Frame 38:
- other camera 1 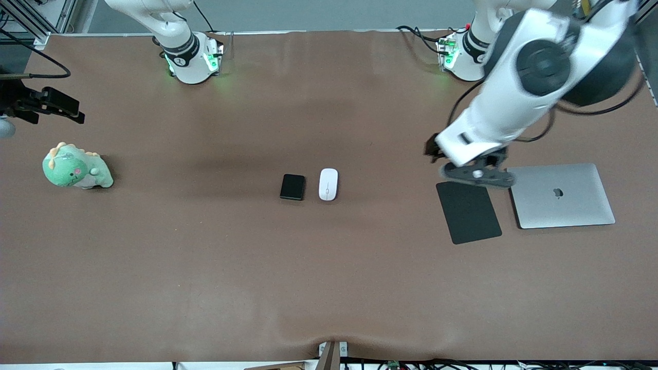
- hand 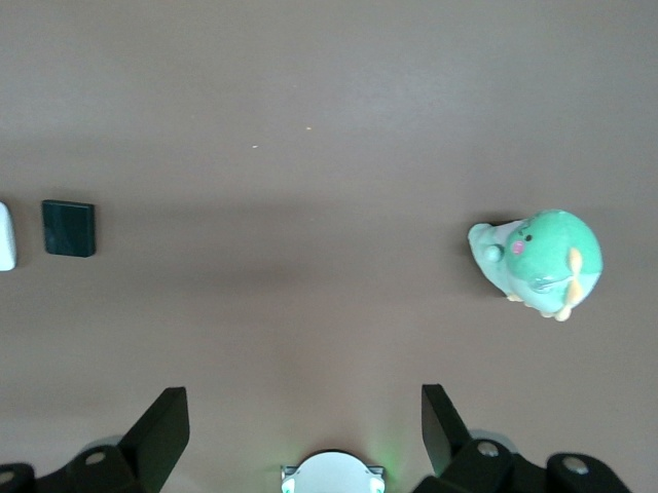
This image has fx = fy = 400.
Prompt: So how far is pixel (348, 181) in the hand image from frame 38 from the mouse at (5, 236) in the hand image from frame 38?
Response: 0.535 m

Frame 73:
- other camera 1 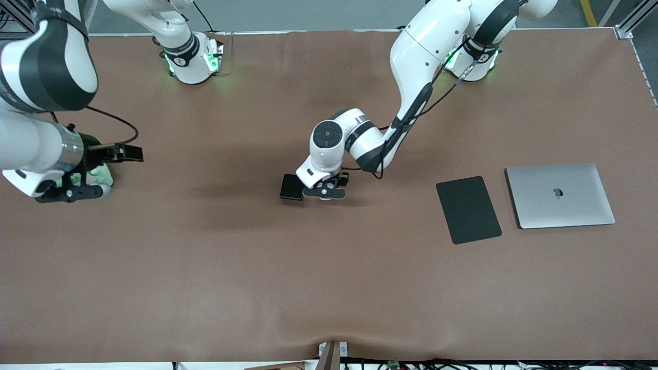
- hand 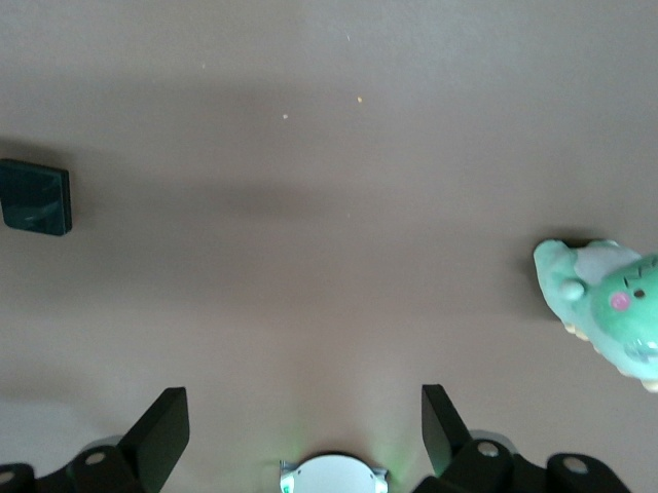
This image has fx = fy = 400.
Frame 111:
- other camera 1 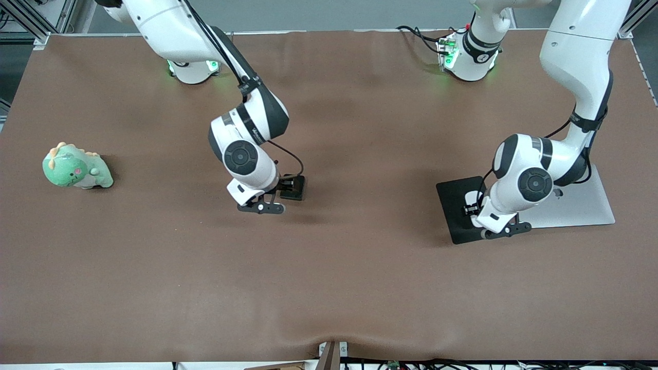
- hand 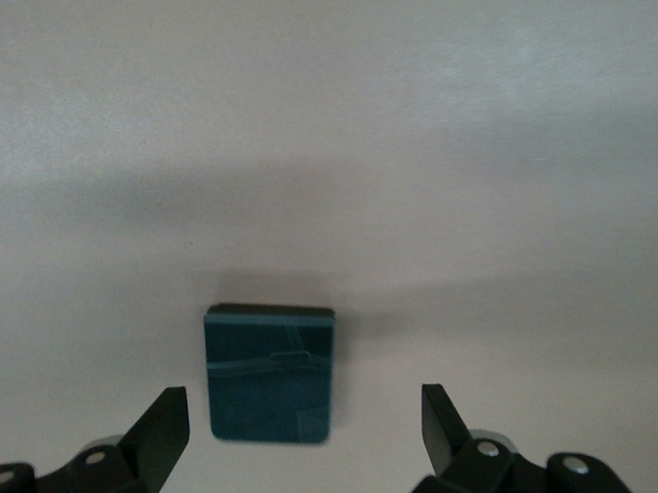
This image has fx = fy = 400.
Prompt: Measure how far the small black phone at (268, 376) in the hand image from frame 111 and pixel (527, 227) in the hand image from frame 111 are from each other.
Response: 0.163 m

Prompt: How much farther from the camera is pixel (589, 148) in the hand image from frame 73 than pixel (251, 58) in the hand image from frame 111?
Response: 0.259 m

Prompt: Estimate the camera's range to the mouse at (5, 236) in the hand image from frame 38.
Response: 0.608 m

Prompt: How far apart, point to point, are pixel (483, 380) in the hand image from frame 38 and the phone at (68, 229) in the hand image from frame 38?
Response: 0.718 m

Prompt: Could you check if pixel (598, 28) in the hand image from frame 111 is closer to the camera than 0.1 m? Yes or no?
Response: No

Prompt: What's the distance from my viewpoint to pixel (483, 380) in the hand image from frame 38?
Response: 0.684 m

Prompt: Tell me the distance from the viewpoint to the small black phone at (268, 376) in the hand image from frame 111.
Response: 0.221 m

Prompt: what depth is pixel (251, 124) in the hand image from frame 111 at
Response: 0.200 m

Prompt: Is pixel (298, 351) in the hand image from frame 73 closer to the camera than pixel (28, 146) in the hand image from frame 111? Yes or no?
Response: No

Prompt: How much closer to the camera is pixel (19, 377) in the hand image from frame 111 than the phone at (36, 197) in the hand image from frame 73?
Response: 0.222 m

